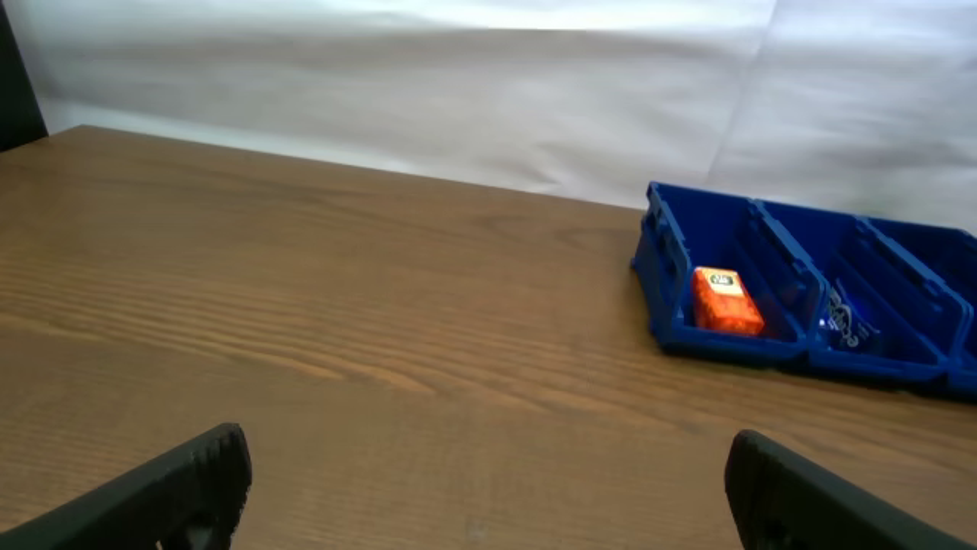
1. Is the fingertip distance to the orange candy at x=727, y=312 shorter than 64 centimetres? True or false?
true
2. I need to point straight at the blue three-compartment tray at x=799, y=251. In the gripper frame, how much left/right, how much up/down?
right by 22.6 centimetres / down by 7.6 centimetres
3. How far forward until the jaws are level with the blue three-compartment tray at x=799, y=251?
28.7 centimetres
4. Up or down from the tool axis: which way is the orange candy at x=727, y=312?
down
